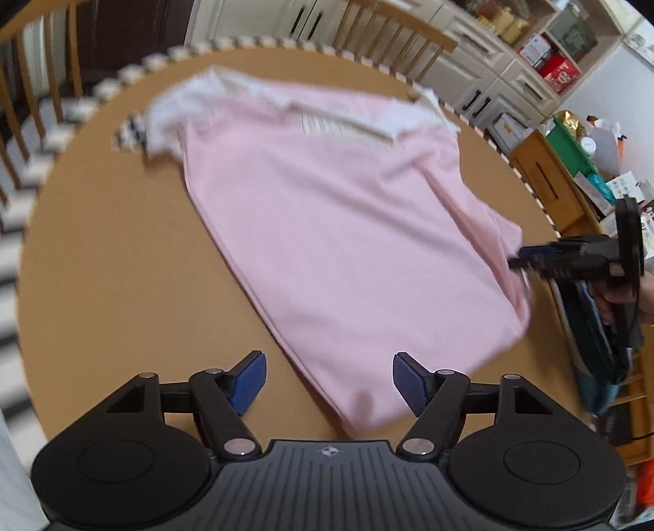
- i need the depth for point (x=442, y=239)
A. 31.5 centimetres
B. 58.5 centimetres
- A
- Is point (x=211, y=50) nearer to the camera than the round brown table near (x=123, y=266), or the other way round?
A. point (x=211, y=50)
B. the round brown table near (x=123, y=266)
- B
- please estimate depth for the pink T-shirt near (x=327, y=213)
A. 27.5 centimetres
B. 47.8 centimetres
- A
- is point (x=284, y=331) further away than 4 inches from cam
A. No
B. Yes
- B
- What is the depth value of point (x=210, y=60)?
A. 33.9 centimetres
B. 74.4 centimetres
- A
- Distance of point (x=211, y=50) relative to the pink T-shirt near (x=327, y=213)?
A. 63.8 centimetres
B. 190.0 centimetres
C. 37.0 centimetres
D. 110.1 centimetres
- C
